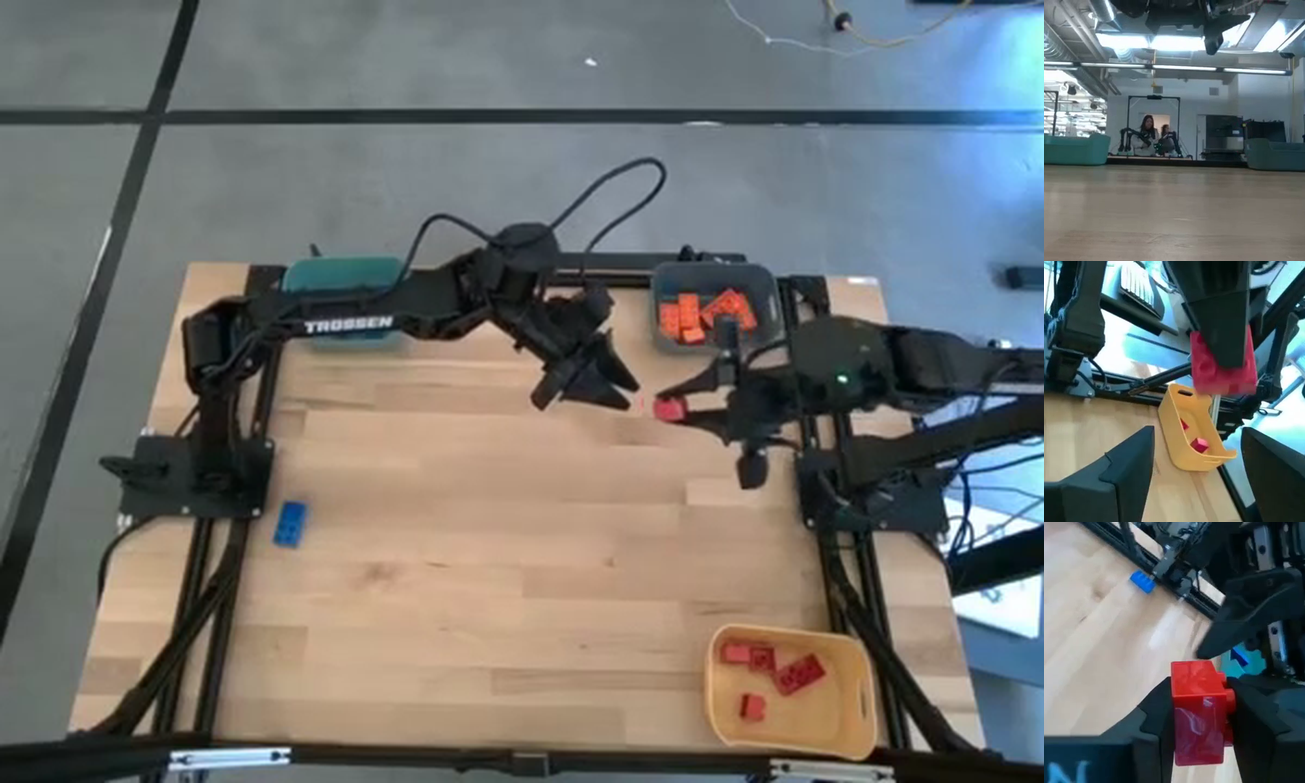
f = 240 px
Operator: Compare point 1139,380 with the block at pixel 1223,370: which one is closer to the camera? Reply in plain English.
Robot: The block at pixel 1223,370 is closer.
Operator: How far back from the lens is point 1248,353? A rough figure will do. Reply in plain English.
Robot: Point 1248,353 sits about 13 cm away.
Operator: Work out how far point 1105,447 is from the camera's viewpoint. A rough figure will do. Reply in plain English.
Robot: I'd say 44 cm.
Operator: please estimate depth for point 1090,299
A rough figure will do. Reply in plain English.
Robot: Estimated at 40 cm.
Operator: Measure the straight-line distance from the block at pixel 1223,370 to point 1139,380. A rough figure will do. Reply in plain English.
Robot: Best guess: 43 cm.
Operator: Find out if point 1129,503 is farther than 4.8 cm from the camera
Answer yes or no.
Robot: yes
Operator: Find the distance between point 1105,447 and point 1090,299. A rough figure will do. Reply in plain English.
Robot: Estimated: 26 cm.
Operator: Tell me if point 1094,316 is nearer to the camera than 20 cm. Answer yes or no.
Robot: no
